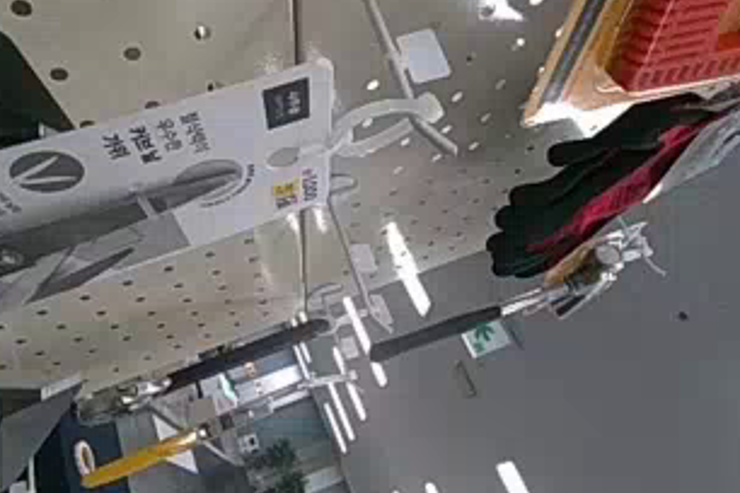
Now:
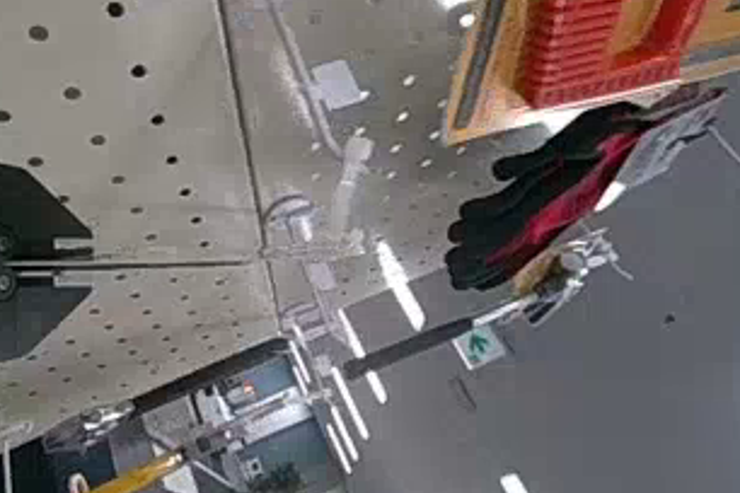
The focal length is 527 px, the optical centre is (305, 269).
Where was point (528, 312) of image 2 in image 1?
[555, 305]
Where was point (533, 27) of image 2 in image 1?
[642, 2]
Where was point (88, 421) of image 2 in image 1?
[125, 395]
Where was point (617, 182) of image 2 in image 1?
[670, 174]
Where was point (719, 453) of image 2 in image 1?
[721, 451]
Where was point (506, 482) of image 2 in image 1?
[502, 469]
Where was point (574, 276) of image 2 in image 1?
[609, 270]
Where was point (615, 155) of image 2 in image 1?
[673, 146]
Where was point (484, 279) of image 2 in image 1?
[526, 266]
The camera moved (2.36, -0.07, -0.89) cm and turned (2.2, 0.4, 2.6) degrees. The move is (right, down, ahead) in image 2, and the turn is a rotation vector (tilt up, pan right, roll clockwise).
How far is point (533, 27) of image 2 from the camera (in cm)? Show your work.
In image 1: (642, 2)
Lens distortion: small
Without the rotation = (642, 2) rotated by (-2.2, -0.4, -2.6) degrees = (619, 14)
Disparity in x = 619 - 533 = 86 px
Pixels from centre = 619 - 305 = 314 px
Depth = (focal length * move right - pixels from centre * move ahead) / disparity = (527 * 2.36 - 314 * (-0.89)) / 86 = (1243.72 - (-279.46)) / 86 = 1523.18 / 86 = 17.7 cm
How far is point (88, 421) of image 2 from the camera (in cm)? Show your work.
In image 1: (125, 395)
Lens distortion: small
Without the rotation = (125, 395) rotated by (-2.2, -0.4, -2.6) degrees = (125, 425)
Disparity in x = 125 - 88 = 37 px
Pixels from centre = 125 - 305 = -180 px
Depth = (focal length * move right - pixels from centre * move ahead) / disparity = (527 * 2.36 - (-180) * (-0.89)) / 37 = (1243.72 - 160.2) / 37 = 1083.52 / 37 = 29.3 cm
